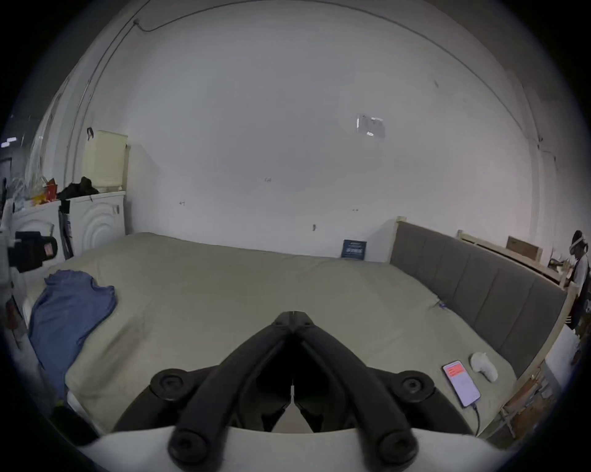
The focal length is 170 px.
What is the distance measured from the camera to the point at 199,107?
3.073 ft

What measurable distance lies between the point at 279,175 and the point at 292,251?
1.696ft

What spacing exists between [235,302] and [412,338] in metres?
0.595

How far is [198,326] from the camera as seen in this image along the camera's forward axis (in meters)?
0.400

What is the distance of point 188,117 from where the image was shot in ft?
3.120

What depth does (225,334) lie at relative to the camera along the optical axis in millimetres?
400

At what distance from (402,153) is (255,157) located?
1069 millimetres

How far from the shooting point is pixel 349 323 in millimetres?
501

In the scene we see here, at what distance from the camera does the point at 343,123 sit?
1012 mm

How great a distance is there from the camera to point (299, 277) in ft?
2.636

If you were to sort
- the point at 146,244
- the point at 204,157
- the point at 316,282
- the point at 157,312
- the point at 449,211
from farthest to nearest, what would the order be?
the point at 449,211 → the point at 204,157 → the point at 146,244 → the point at 316,282 → the point at 157,312

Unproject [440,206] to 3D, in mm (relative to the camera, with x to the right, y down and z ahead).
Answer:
(1238, -259, 1152)

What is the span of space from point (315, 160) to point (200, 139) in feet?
2.744

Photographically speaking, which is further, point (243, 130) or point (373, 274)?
point (243, 130)

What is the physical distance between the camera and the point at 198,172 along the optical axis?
1061 millimetres

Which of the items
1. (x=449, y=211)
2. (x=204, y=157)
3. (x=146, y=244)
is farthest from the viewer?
(x=449, y=211)

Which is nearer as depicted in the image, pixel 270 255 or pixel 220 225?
pixel 270 255

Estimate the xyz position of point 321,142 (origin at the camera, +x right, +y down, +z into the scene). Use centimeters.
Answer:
(17.1, -62.1, 104.4)

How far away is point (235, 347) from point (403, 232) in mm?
1123

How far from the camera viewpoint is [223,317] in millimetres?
465

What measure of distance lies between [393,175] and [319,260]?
2.672 feet

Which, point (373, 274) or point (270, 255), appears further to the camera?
point (270, 255)

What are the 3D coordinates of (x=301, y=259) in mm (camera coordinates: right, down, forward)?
(36, 141, 1051)
